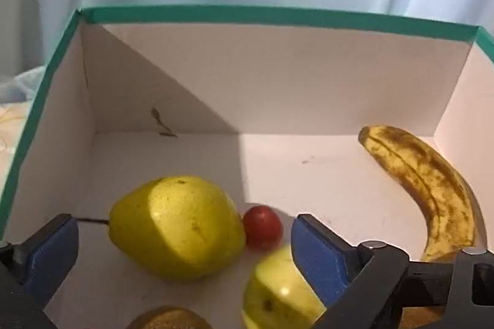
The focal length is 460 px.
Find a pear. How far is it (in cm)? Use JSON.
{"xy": [179, 227], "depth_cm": 21.6}
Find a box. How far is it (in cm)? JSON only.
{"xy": [254, 100], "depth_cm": 32.6}
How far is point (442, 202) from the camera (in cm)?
25.7
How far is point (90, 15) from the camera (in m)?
0.280
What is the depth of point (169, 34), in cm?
29.3
